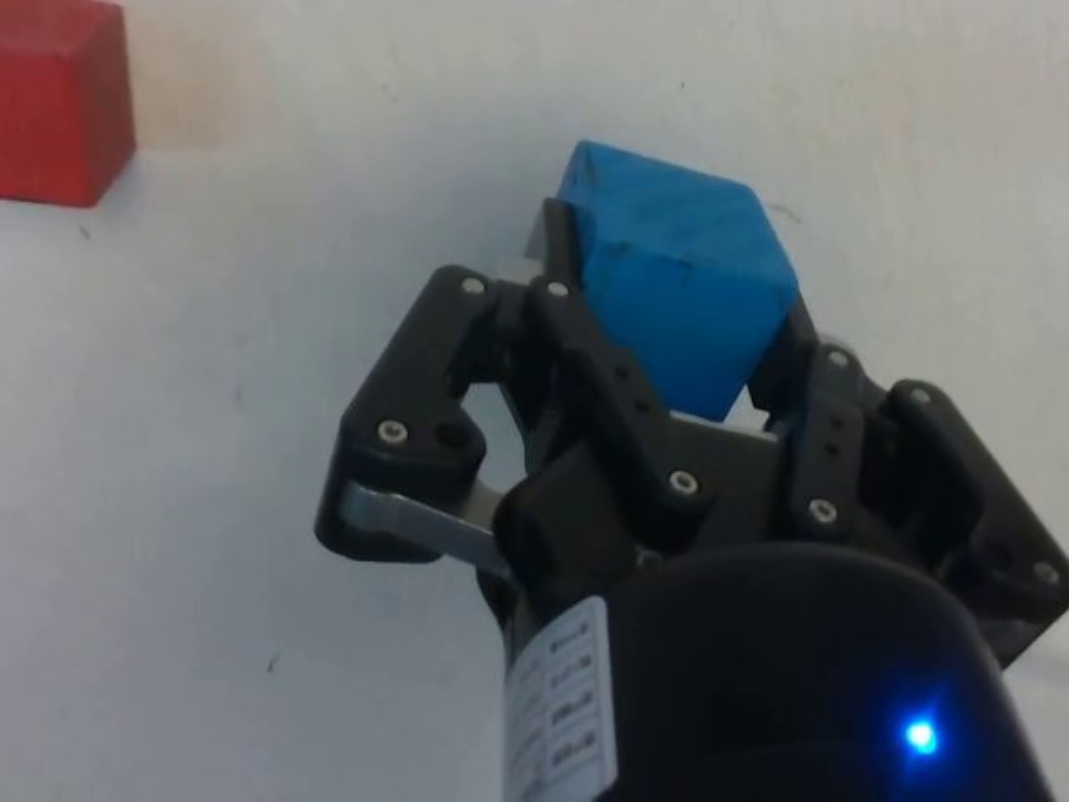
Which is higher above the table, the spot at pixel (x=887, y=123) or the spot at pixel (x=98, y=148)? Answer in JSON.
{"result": "spot at pixel (x=98, y=148)"}
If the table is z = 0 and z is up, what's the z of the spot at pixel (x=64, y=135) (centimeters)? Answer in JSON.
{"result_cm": 5.0}
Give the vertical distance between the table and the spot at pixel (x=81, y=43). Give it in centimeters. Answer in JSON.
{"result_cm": 4.0}
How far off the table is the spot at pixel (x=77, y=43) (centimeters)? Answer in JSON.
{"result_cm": 4.2}
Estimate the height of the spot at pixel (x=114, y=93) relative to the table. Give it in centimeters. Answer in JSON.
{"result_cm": 1.7}
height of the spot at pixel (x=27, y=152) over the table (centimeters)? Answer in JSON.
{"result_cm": 5.1}
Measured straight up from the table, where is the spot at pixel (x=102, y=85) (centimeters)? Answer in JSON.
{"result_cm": 2.8}
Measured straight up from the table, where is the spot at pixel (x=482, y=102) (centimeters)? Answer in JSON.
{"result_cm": 0.0}
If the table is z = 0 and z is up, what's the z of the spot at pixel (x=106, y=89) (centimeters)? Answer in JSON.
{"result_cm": 2.4}
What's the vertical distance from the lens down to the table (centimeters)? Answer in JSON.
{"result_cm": 34.7}
